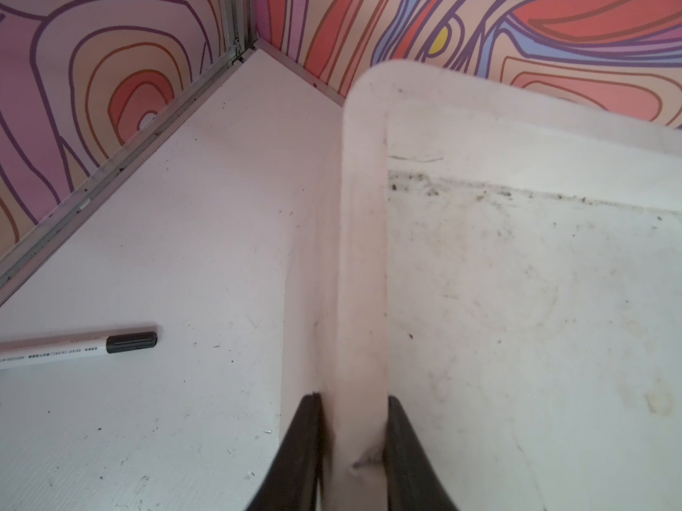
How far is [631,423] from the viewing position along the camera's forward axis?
0.396ft

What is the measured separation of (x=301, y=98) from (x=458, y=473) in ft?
1.444

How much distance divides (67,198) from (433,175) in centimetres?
43.7

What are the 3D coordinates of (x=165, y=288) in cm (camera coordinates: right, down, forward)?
(-18.7, 3.2, 31.0)

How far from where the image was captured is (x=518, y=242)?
13.1 centimetres

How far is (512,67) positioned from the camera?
1.055ft

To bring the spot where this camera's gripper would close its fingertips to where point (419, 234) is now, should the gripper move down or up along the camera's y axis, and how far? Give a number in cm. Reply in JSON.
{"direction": "up", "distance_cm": 5.7}

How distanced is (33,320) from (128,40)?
28.6cm

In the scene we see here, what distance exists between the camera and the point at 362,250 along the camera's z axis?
3.27 inches

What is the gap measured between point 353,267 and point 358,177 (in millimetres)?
26

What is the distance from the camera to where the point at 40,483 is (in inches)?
9.82

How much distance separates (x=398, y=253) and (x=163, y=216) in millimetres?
311

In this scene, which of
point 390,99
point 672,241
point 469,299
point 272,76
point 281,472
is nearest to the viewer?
point 281,472

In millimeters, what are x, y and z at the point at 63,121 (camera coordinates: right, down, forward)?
(-289, -131, 303)

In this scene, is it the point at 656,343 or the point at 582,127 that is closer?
the point at 582,127

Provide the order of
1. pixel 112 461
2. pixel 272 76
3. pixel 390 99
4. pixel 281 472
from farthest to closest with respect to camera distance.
1. pixel 272 76
2. pixel 112 461
3. pixel 390 99
4. pixel 281 472

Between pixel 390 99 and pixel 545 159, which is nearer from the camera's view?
pixel 390 99

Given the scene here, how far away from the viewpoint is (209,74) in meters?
0.440

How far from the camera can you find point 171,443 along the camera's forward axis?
277 millimetres

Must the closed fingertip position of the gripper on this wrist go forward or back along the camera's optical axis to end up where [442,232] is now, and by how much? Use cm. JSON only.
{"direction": "forward", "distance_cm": 2.8}

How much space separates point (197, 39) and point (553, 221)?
1.575 feet

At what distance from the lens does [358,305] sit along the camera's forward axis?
81 mm

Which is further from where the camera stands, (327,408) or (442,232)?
(442,232)

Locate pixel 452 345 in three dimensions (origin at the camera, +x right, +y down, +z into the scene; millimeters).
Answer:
(44, 33, 112)

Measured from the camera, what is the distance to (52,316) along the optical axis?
28.1 centimetres

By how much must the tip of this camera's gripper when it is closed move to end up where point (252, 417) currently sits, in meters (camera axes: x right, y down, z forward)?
(-0.093, 0.107, 0.203)

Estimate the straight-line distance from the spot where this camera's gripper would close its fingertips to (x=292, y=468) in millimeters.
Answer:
34
